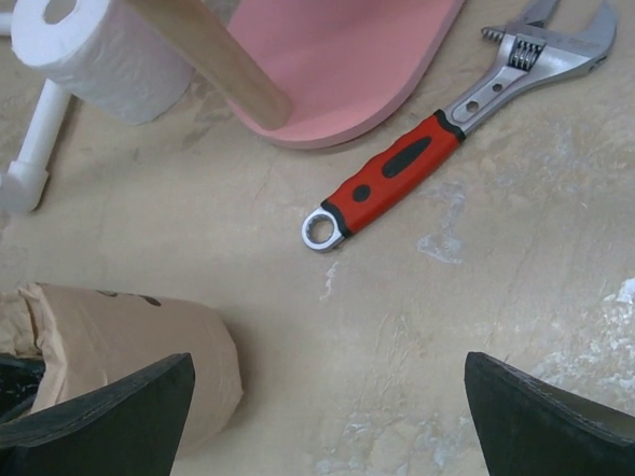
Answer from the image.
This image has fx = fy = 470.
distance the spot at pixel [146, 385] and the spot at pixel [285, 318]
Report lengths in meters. Approximately 0.240 m.
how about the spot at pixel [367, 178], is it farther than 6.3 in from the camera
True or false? True.
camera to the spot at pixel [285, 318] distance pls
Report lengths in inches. Approximately 13.7 in.
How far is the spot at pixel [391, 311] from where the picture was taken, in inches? Approximately 12.5 in.
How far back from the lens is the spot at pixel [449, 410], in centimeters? Approximately 28.9 cm.
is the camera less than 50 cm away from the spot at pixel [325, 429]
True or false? True.
